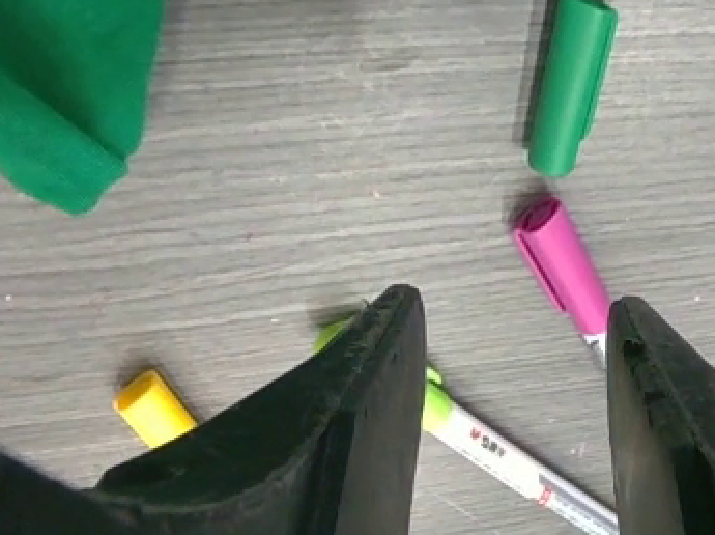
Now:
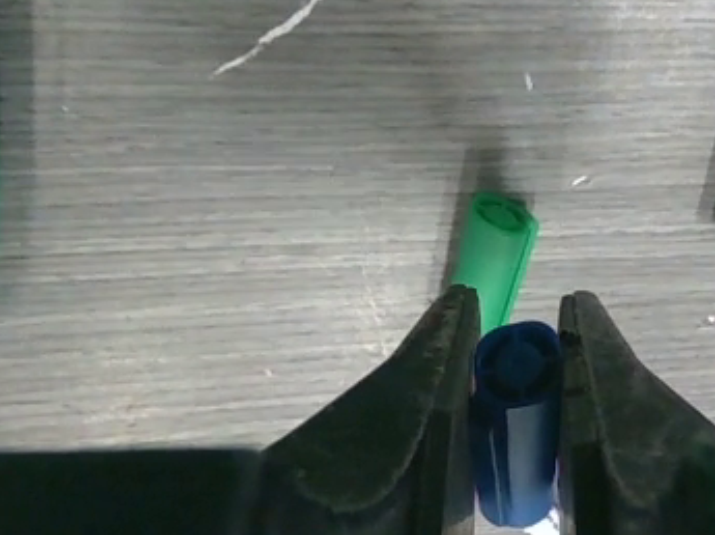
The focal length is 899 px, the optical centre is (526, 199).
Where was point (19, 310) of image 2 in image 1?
[162, 122]
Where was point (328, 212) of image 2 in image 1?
[435, 12]
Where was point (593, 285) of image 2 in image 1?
[662, 91]
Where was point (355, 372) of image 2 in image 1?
[453, 192]
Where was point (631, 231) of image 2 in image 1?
[693, 32]
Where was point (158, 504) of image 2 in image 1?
on the gripper
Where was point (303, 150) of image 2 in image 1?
out of view
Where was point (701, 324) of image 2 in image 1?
out of view
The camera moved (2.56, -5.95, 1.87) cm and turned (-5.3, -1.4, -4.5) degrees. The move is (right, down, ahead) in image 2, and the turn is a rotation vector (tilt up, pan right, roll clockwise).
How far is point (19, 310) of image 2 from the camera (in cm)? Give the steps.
In image 1: (162, 122)
Lens distortion: small
Without the rotation = (162, 122) rotated by (5.3, 1.4, 4.5) degrees = (193, 11)
Parallax in y = 11 − 310 = -299 px
Pixels from centre = 11 − 199 = -188 px
Depth = (focal length × move down − pixels from centre × move ahead) ÷ parallax = (899 × (-5.95) − (-188) × 1.87) ÷ (-299) = (-5349.05 − (-351.56)) ÷ (-299) = -4997.49 ÷ (-299) = 16.7 cm
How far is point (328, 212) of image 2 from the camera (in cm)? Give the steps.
In image 1: (435, 12)
Lens distortion: small
Without the rotation = (435, 12) rotated by (5.3, 1.4, 4.5) degrees = (474, -82)
Parallax in y = -82 − 212 = -294 px
Pixels from centre = -82 − 199 = -281 px
Depth = (focal length × move down − pixels from centre × move ahead) ÷ parallax = (899 × (-5.95) − (-281) × 1.87) ÷ (-294) = (-5349.05 − (-525.47)) ÷ (-294) = -4823.58 ÷ (-294) = 16.4 cm
